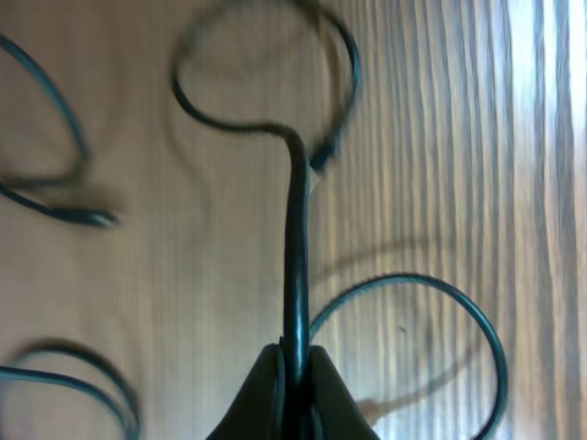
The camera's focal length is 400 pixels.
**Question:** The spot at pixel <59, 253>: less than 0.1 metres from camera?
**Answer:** Nope

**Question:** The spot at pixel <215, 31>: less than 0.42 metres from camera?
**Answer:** Yep

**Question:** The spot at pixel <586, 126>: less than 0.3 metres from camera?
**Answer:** Yep

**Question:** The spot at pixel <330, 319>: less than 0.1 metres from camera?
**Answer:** Nope

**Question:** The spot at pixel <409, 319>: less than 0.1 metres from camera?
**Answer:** Nope

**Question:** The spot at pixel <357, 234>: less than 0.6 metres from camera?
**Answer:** Yep

